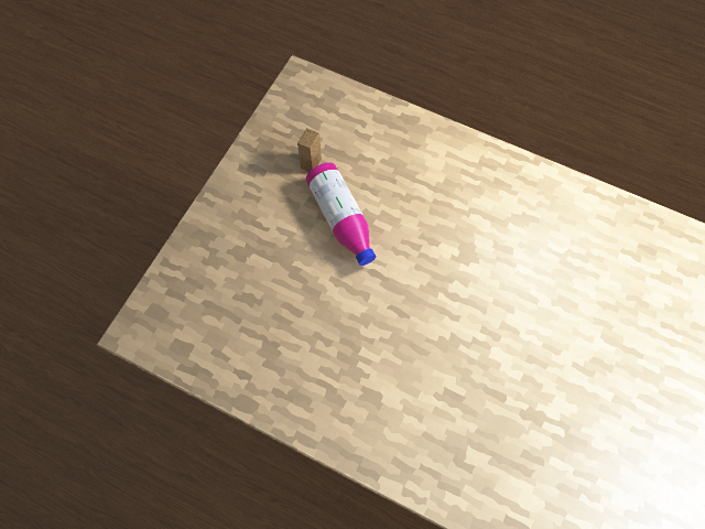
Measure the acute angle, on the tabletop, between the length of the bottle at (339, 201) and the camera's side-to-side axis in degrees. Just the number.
64
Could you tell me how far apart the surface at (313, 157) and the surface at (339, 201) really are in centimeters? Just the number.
10
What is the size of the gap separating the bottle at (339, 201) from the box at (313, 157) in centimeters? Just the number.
2
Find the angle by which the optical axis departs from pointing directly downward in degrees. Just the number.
22
